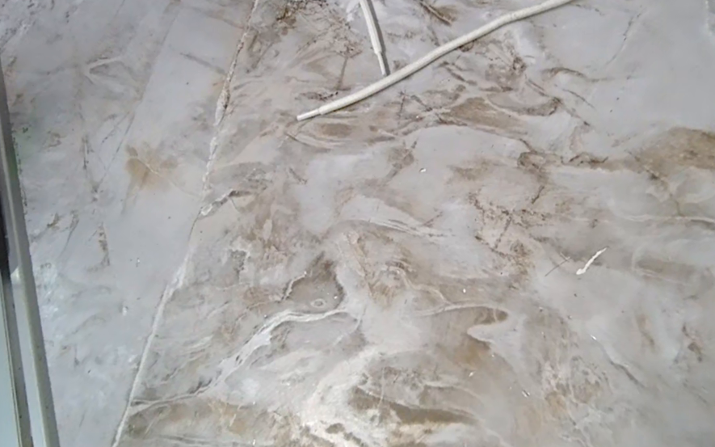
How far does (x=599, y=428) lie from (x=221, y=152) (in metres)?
0.29

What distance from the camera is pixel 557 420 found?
0.22m

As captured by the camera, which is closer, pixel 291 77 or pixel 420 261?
pixel 420 261

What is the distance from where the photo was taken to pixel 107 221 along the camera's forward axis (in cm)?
42.5

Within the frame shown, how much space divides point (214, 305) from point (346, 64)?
16.7 cm

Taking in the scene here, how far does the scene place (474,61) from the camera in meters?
0.33

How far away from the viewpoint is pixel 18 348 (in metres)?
0.41

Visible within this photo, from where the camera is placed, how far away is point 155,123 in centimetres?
44.8

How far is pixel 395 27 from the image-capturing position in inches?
14.68

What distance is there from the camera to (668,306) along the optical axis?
218 millimetres

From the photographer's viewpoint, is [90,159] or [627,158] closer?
[627,158]

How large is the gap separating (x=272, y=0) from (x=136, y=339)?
24.8cm

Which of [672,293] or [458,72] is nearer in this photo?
[672,293]

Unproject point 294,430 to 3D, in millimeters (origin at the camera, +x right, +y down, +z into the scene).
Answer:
(-30, 100, 285)

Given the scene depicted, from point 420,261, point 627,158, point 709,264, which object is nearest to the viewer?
point 709,264

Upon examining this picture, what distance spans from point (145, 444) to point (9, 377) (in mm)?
132

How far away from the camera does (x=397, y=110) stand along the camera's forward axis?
342 mm

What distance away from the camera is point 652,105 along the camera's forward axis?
0.26 metres

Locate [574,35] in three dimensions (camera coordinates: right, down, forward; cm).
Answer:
(12.6, -10.1, 30.3)

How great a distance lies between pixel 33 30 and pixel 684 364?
24.41 inches

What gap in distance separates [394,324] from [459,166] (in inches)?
3.55

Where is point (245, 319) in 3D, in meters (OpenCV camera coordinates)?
(-0.061, 0.053, 0.330)

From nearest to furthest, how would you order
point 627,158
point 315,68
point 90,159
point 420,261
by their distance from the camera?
point 627,158 → point 420,261 → point 315,68 → point 90,159
